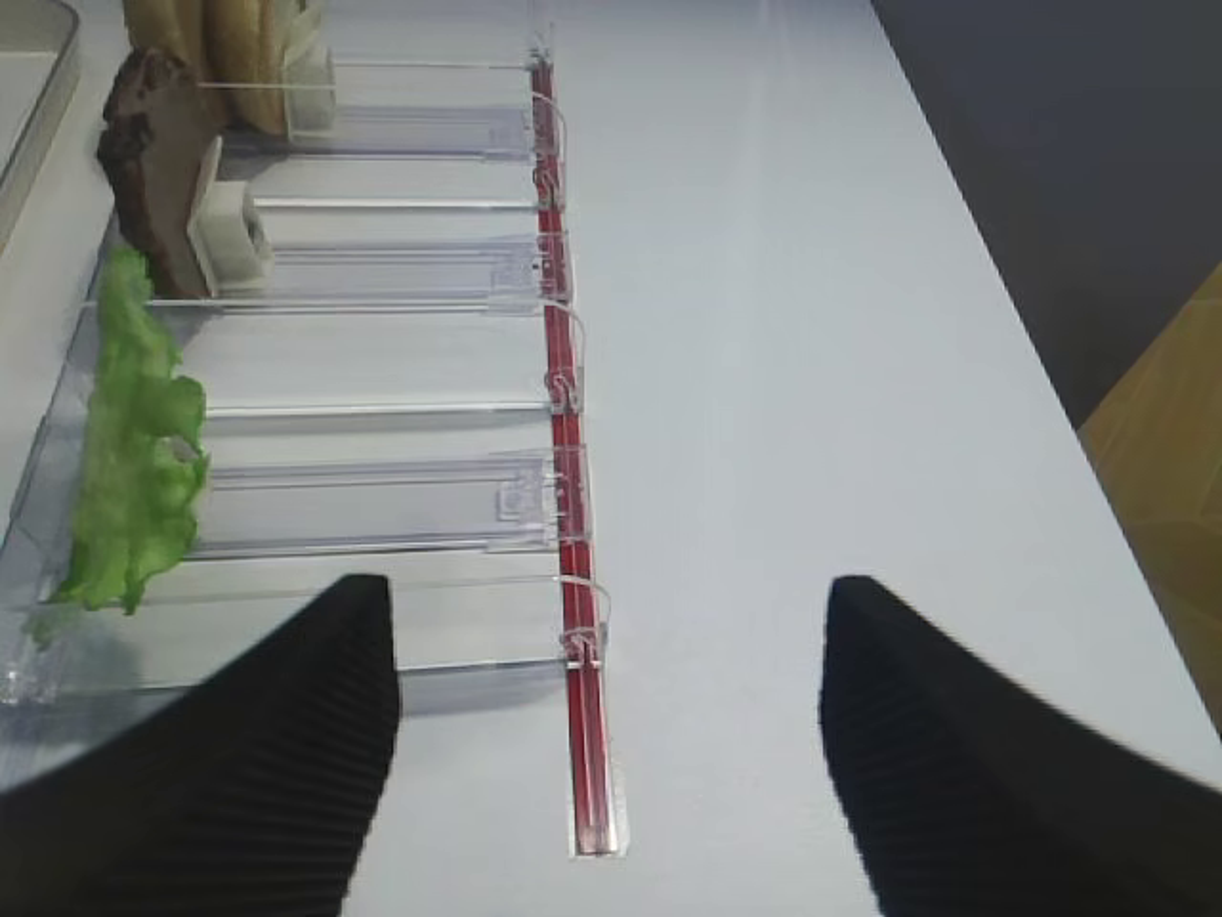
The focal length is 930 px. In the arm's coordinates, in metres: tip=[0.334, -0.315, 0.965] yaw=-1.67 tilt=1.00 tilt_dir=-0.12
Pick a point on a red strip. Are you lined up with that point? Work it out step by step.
Red strip: at (587, 721)
Spot straight below the gripper: (593, 909)
Gap right in the image ~ -0.002 m
Gap up in the image ~ 0.052 m
Image right, in the arm's axes = (cos(yaw), sin(yaw)) = (cos(-1.67), sin(-1.67)) = (-0.099, -0.995)
Image up, in the arm's axes = (-sin(yaw), cos(yaw)) = (0.995, -0.099)
Move = gap right * image right + gap up * image up = -0.002 * (-0.099, -0.995) + 0.052 * (0.995, -0.099) = (0.052, -0.003) m
New position = tip + move = (0.334, -0.315) + (0.052, -0.003) = (0.386, -0.318) m
Length of the move = sqrt(0.052**2 + (-0.003)**2) = 0.052 m
Lined up (within 0.02 m)? 0.052 >= 0.02, so no
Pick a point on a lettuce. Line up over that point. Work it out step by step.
Lettuce: at (146, 463)
Spot straight below the gripper: (593, 909)
Gap right in the image ~ -0.118 m
Gap up in the image ~ 0.092 m
Image right, in the arm's axes = (cos(yaw), sin(yaw)) = (cos(-1.67), sin(-1.67)) = (-0.099, -0.995)
Image up, in the arm's axes = (-sin(yaw), cos(yaw)) = (0.995, -0.099)
Move = gap right * image right + gap up * image up = -0.118 * (-0.099, -0.995) + 0.092 * (0.995, -0.099) = (0.103, 0.108) m
New position = tip + move = (0.334, -0.315) + (0.103, 0.108) = (0.437, -0.207) m
Length of the move = sqrt(0.103**2 + 0.108**2) = 0.149 m
Lined up already (within 0.02 m)? 0.149 >= 0.02, so no
